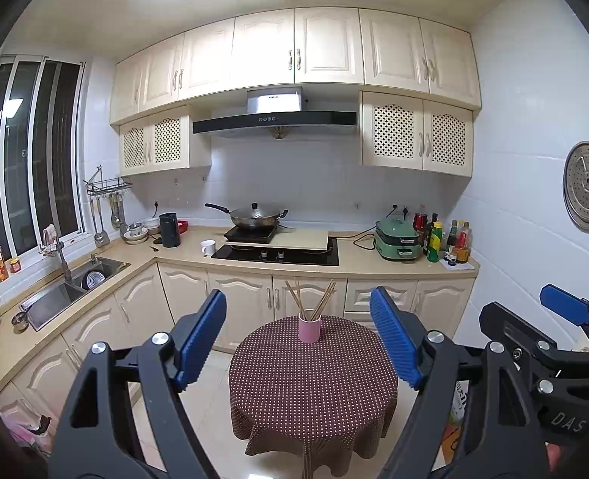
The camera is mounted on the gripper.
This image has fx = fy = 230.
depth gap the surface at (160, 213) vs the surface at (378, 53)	98 cm.
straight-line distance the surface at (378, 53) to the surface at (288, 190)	109 cm.
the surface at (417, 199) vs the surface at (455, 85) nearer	The surface at (455, 85).
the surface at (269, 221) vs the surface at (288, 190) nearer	The surface at (269, 221).
